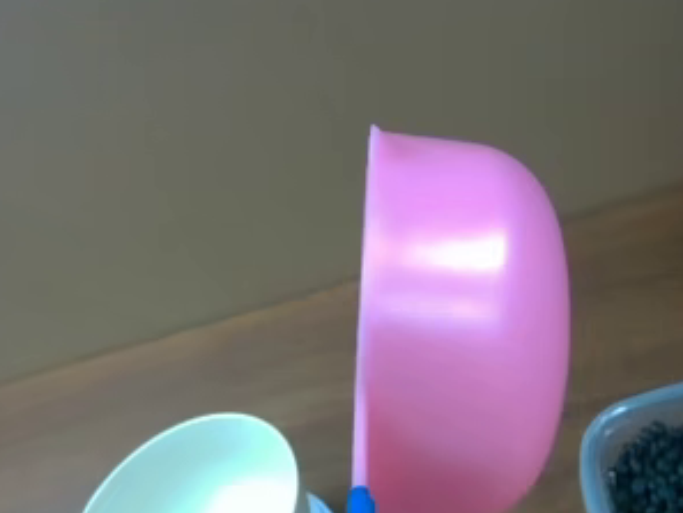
[request] For this image, determine the depth of point x=205, y=353.
[reply] 77.9 centimeters
[request] What is the range offset of point x=12, y=355 behind point x=373, y=28?
[reply] 25.1 centimeters
[request] dist point x=42, y=79 to point x=612, y=311?
[reply] 51.7 centimeters
[request] How distant is point x=12, y=355 from point x=373, y=28?
[reply] 55.9 centimeters
[request] What depth does the camera see point x=612, y=311 at?
[reply] 60.0 centimeters
[request] Tell me how far into the scene point x=42, y=79 sits, measured from the camera.
[reply] 65.5 centimeters
[request] Q: distance between point x=205, y=353 and point x=277, y=74?
[reply] 30.1 centimeters
